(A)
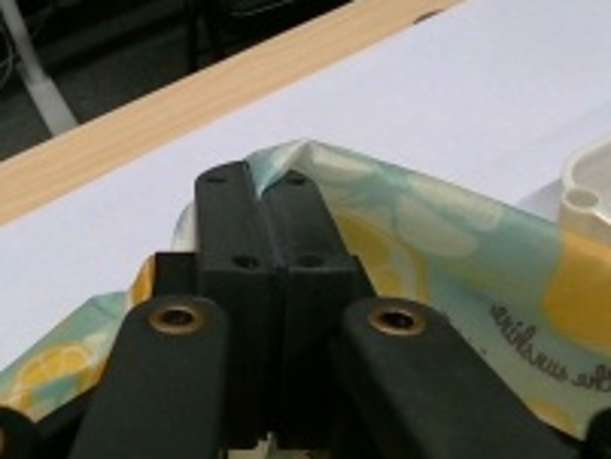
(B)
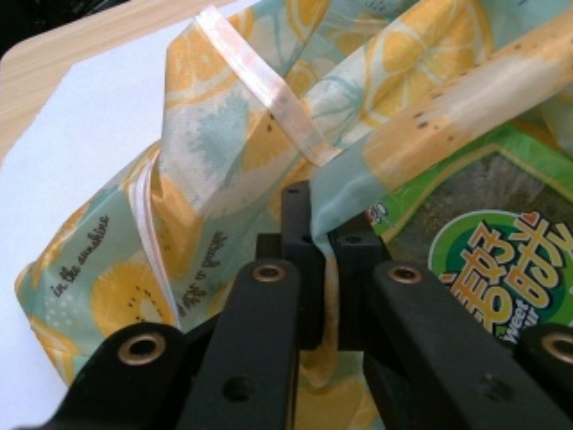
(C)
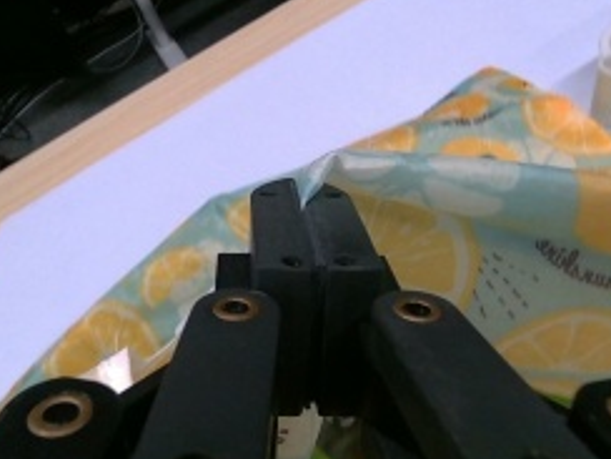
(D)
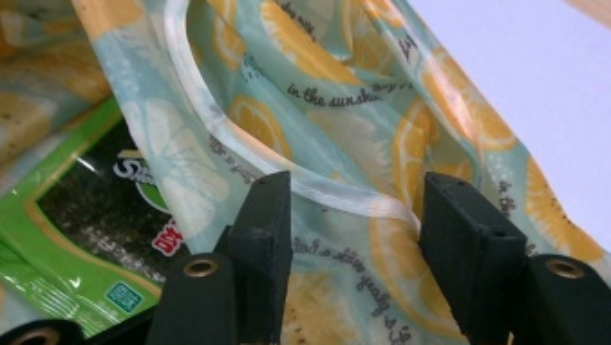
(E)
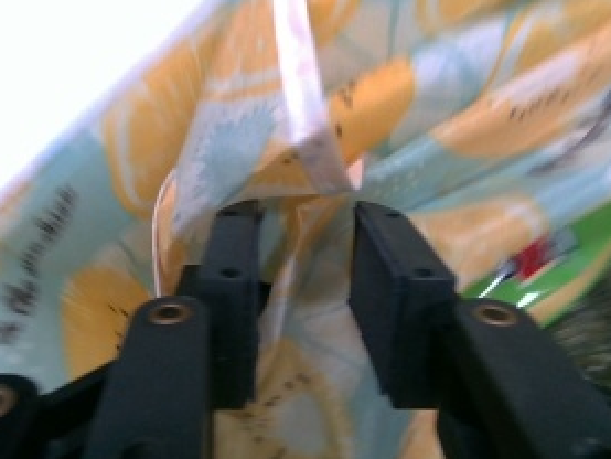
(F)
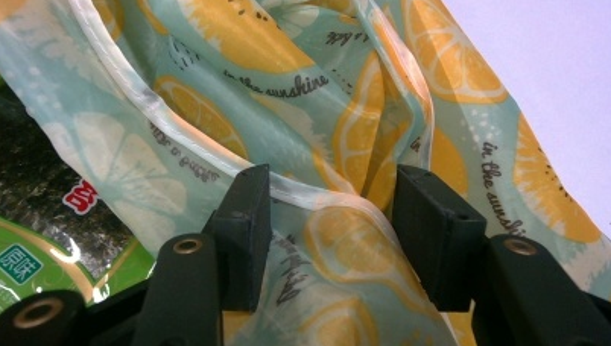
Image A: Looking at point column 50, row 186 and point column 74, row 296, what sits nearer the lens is point column 74, row 296.
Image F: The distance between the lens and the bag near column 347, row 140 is 9.4cm.
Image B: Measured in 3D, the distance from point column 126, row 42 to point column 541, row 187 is 29.8cm.
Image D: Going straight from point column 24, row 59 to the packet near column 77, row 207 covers 8.0cm.
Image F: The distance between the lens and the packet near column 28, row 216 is 10.5cm.
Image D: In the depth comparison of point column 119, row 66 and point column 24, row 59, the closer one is point column 119, row 66.
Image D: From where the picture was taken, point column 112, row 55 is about 9.4cm away.
